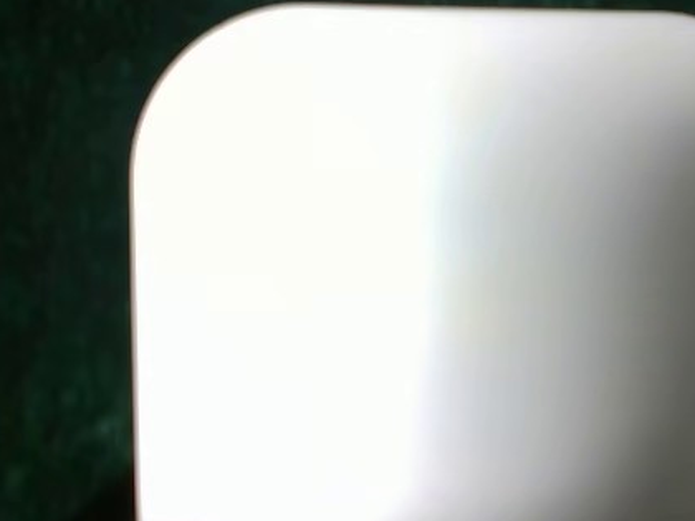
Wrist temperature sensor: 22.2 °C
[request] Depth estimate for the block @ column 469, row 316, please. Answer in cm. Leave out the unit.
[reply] 8.3
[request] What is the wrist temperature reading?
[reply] The wrist temperature sensor reads 22.2 °C.
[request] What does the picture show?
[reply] It shows a close-up of a smooth, bright white object with rounded corners against a dark green background.
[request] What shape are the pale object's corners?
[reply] Rounded
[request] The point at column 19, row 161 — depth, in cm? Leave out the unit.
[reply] 13.4
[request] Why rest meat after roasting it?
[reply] Resting lets the meat hold on to more of its juices when it is cut.
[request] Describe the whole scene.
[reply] A plain white object with rounded upper corners fills most of the view, very bright on the left and shading to grey on the right. Behind it is a dark green, slightly textured surface, visible along the left side and the top edge. Nothing else can be made out clearly.
